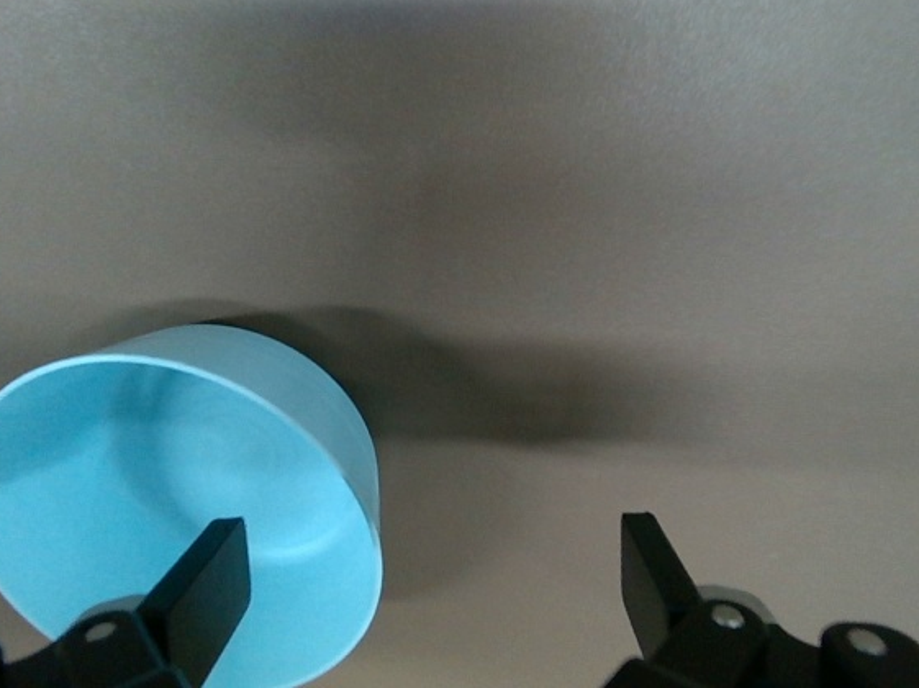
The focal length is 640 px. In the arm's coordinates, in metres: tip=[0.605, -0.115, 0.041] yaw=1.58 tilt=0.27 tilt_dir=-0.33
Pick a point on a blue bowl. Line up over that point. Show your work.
Blue bowl: pixel (148, 510)
Spot straight below the gripper: (454, 435)
Gap right in the image: about -0.108 m
Gap up in the image: about -0.033 m
Image right, in the arm's axes = (cos(yaw), sin(yaw)) = (cos(1.58), sin(1.58)) = (-0.009, 1.000)
Image up, in the arm's axes = (-sin(yaw), cos(yaw)) = (-1.000, -0.009)
Move = gap right * image right + gap up * image up = -0.108 * (-0.009, 1.000) + (-0.033) * (-1.000, -0.009) = (0.034, -0.108) m
Goal = tip + move = (0.605, -0.115) + (0.034, -0.108) = (0.639, -0.223) m
Distance to move = sqrt(0.034^2 + (-0.108)^2) = 0.113 m
Lined up before the move (within 0.02 m)? 0.113 >= 0.02, so no
